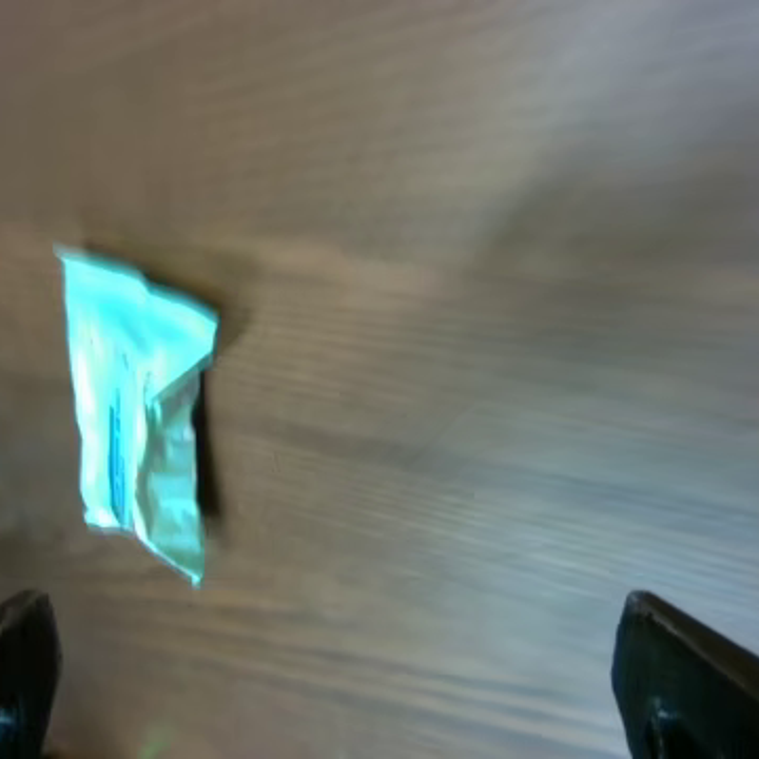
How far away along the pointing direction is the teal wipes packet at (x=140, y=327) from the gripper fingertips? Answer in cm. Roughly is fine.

17

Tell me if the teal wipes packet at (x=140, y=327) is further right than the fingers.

no

